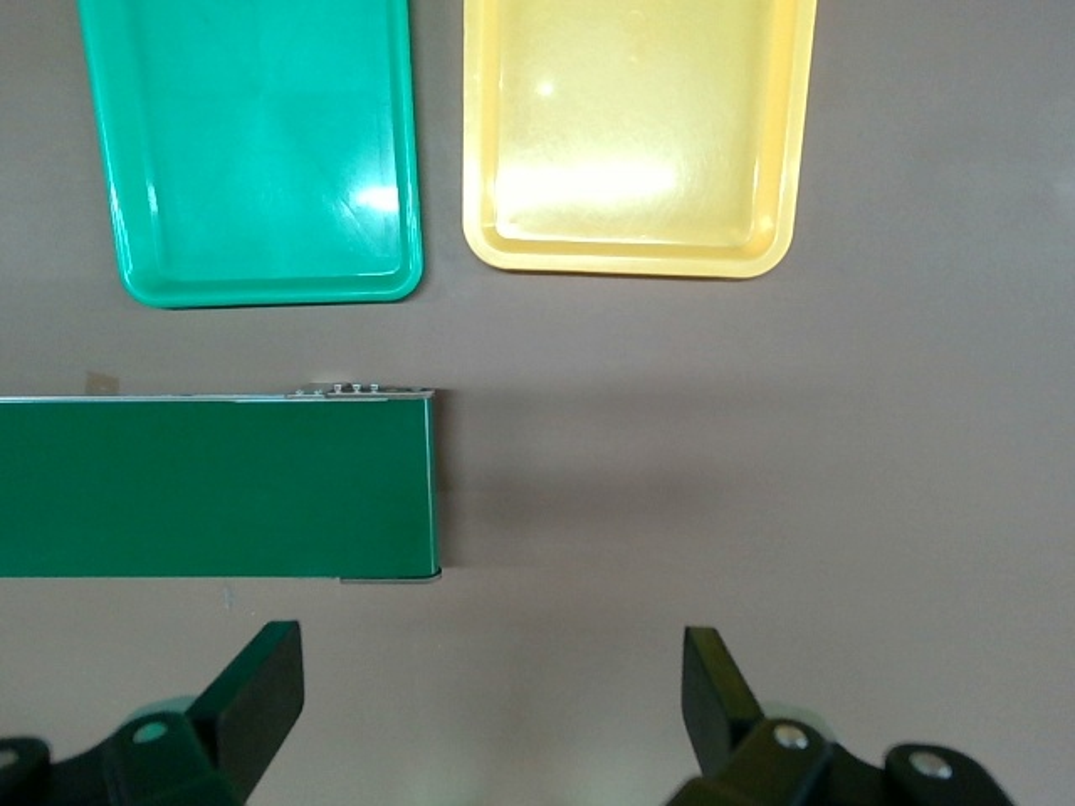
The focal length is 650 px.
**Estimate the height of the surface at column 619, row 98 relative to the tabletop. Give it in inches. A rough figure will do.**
0 inches

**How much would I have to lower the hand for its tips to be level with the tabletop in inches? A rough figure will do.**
16 inches

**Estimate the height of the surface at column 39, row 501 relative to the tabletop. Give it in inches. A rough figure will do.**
3 inches

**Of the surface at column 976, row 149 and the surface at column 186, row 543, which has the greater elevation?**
The surface at column 186, row 543

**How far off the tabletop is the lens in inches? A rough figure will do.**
22 inches

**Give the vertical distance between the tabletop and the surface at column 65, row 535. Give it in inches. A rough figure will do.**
3 inches

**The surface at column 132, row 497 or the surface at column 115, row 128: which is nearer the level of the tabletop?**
The surface at column 115, row 128

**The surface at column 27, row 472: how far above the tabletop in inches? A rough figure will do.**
3 inches

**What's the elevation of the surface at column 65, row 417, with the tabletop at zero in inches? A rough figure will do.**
3 inches

